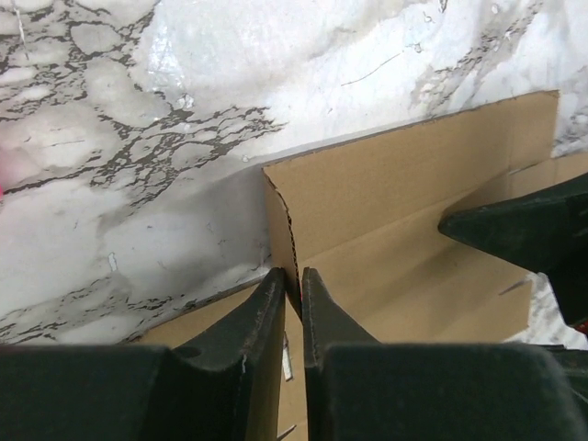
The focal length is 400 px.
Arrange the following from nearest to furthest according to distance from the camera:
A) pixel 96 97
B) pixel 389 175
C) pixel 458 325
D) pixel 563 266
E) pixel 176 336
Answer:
1. pixel 96 97
2. pixel 176 336
3. pixel 389 175
4. pixel 563 266
5. pixel 458 325

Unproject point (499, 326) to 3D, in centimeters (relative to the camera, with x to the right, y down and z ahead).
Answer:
(15.9, 8.2, 29.8)

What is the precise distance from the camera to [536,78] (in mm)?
239

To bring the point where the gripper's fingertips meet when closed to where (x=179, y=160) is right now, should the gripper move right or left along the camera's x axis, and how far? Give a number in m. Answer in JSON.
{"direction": "left", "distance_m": 0.040}

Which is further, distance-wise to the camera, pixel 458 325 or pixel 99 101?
pixel 458 325

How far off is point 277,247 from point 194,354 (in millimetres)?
94

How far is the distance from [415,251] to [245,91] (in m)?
0.130

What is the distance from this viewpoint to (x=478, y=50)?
20.4 centimetres

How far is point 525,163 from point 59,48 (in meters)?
0.261

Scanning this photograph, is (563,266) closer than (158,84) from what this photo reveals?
No

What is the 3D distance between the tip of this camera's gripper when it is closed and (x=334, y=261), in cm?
4.5

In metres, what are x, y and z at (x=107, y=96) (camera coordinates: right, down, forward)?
(-0.057, -0.038, 0.123)

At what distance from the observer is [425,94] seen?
0.193 metres

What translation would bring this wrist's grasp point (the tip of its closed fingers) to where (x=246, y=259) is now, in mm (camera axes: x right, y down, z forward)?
(-19, -5, 15)

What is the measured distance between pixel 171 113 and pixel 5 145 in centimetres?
4.7

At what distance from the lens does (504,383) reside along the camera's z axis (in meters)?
0.031

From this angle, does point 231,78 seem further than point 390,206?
No

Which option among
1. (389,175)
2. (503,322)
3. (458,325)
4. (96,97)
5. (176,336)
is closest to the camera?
(96,97)

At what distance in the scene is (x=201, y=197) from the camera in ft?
0.484

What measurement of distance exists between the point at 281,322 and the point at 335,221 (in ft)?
0.241

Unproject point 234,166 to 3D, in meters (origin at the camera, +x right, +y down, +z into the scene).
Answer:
(-0.022, -0.020, 0.151)

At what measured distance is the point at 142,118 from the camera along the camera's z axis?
13.0 centimetres

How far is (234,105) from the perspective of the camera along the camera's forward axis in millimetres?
145

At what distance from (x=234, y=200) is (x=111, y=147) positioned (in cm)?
4.6

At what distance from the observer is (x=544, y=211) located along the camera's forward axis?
202 millimetres

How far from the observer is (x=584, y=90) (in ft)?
0.902

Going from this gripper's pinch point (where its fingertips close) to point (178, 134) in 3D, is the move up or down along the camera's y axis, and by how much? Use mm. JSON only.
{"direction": "up", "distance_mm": 50}
